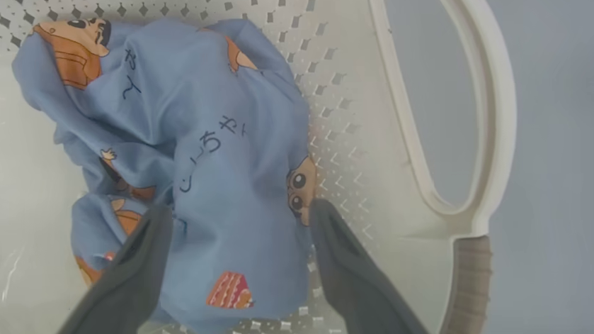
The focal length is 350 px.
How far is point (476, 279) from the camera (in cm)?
11.3
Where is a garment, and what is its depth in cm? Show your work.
Location: (170, 98)
Opposite edges: (139, 26), (237, 320)
Size in pixels = √((237 − 139)² + (320 − 26)²) = 310 px
Physical size ≈ 13.0 cm
Distance = focal length × physical size / size in pixels = 350 × 13.0 / 310 = 14.7 cm
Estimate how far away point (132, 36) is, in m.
0.150
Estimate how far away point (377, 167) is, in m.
0.143
